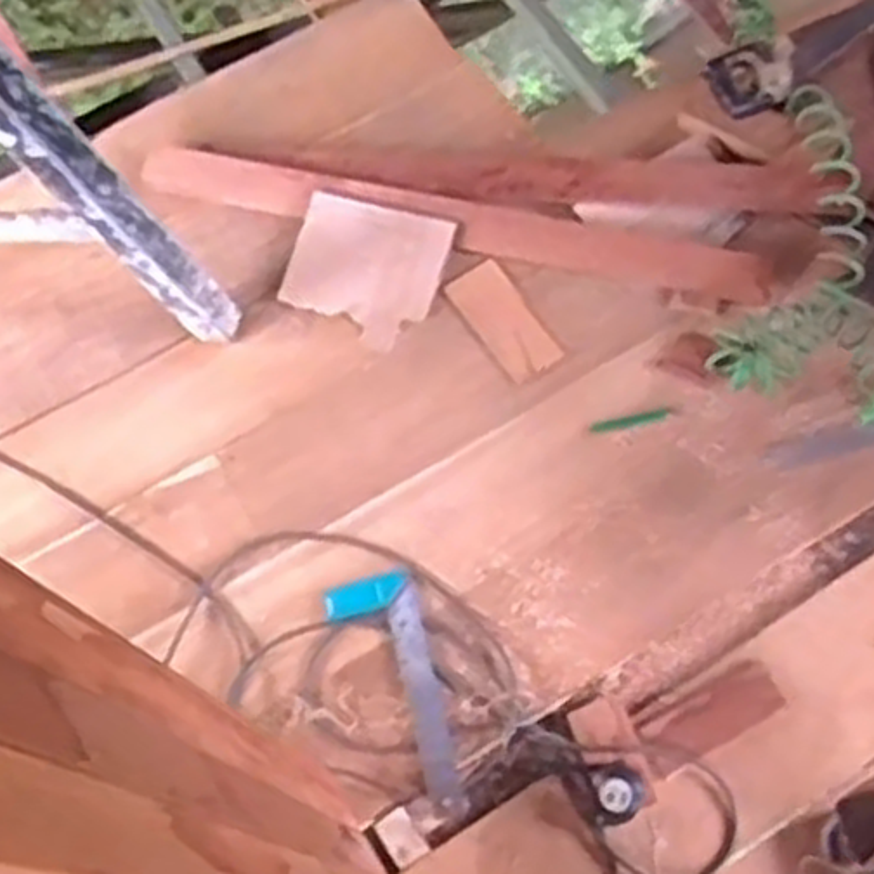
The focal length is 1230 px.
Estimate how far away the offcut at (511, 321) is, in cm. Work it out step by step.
Edges: (466, 271), (542, 372)
Real size: about 17.5 cm
Size in pixels = sqrt((542 - 466)^2 + (372 - 271)^2) = 126 px
Depth = focal length * real size / size in pixels = 1230 * 17.5 / 126 = 170.8 cm
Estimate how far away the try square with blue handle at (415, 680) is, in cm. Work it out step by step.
Edges: (350, 581), (463, 807)
Real size: about 30.8 cm
Size in pixels = sqrt((463 - 350)^2 + (807 - 581)^2) = 253 px
Depth = focal length * real size / size in pixels = 1230 * 30.8 / 253 = 149.7 cm
